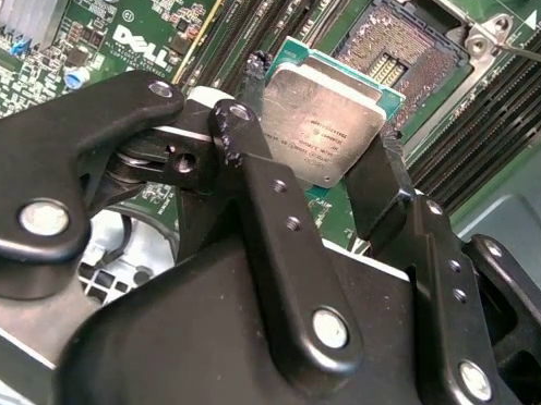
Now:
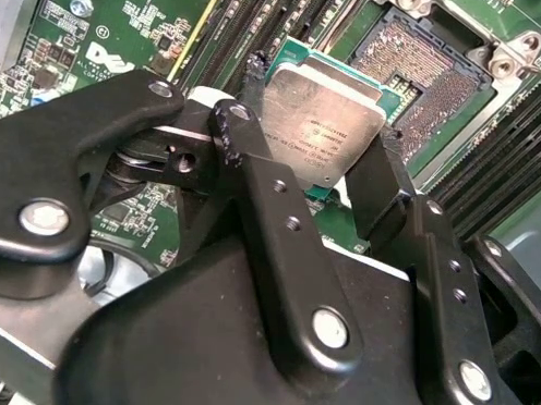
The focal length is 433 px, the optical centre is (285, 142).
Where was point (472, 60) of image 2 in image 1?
[451, 39]
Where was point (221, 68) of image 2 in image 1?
[232, 47]
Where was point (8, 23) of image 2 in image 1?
[48, 7]
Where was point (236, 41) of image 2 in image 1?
[244, 24]
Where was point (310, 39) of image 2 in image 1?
[309, 22]
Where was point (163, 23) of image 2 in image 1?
[181, 8]
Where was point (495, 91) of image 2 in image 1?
[472, 67]
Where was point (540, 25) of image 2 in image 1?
[509, 8]
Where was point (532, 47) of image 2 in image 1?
[503, 28]
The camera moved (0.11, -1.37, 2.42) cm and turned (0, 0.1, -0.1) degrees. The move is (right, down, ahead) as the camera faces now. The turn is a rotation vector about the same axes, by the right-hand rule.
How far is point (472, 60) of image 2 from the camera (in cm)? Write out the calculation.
Match in image 1: (451, 39)
Lens distortion: small
Without the rotation = (451, 39) rotated by (0, -0.1, 0.1) degrees = (450, 39)
Shift in x = 450 - 472 = -22 px
Pixels from centre = 450 - 285 = 165 px
Depth = (focal length * move right - pixels from centre * move ahead) / shift = (433 * 0.11 - 165 * 2.42) / (-22) = (47.63 - 399.3) / (-22) = -351.67 / (-22) = 16.0 cm
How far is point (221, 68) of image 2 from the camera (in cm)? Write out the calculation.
Match in image 1: (232, 47)
Lens distortion: small
Without the rotation = (232, 47) rotated by (0, -0.1, 0.1) degrees = (231, 47)
Shift in y = 47 - 68 = -21 px
Pixels from centre = 47 - 142 = -95 px
Depth = (focal length * move down - pixels from centre * move ahead) / shift = (433 * (-1.37) - (-95) * 2.42) / (-21) = (-593.21 - (-229.9)) / (-21) = -363.31 / (-21) = 17.3 cm
